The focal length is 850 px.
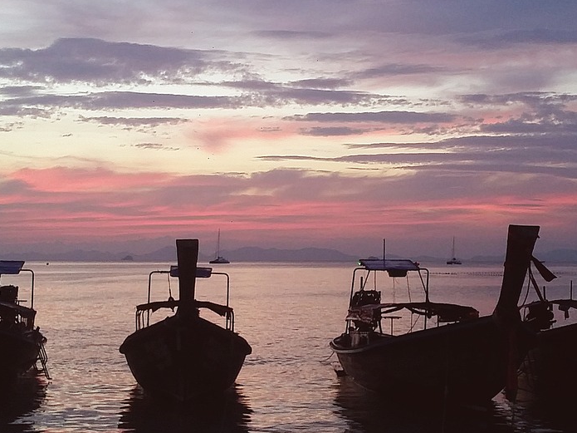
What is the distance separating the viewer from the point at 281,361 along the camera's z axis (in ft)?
112

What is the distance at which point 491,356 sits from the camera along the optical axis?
20.4m

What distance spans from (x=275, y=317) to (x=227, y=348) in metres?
35.6

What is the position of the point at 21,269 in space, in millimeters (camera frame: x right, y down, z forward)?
(-9532, 1901, 30181)

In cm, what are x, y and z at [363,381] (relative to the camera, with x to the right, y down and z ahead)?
(214, 472, 2445)

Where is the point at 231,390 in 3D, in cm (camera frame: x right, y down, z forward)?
(-175, 531, 2598)

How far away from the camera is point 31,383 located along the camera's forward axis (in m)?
27.2

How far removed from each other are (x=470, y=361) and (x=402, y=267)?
8.14 metres

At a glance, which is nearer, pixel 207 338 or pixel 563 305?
pixel 207 338

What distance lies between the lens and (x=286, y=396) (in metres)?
25.3

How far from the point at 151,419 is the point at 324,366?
41.7ft

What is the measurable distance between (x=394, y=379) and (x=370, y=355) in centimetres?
97

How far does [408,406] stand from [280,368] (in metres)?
9.82

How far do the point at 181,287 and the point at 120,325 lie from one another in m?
30.8

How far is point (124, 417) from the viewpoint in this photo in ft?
69.1

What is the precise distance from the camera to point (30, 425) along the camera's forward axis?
1997 cm

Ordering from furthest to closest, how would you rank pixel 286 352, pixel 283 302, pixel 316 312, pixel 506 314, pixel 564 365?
pixel 283 302 > pixel 316 312 > pixel 286 352 > pixel 564 365 > pixel 506 314

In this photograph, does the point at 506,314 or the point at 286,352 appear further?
the point at 286,352

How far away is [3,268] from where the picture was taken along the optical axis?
29.3 metres

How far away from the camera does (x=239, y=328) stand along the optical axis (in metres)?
50.0

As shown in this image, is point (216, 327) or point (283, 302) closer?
point (216, 327)

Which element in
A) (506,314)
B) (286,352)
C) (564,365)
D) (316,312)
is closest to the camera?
(506,314)

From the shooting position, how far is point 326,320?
5613 centimetres
